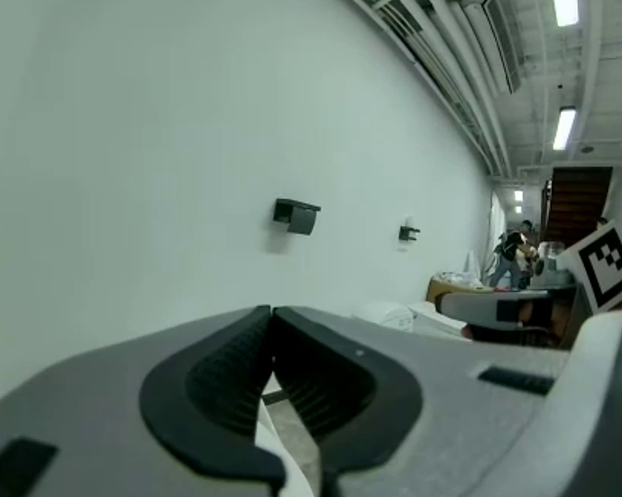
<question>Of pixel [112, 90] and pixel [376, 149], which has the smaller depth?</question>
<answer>pixel [112, 90]</answer>
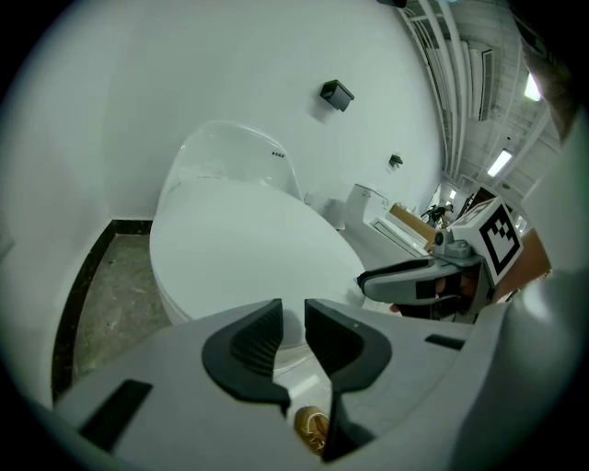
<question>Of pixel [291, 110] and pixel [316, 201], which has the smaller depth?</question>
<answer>pixel [291, 110]</answer>
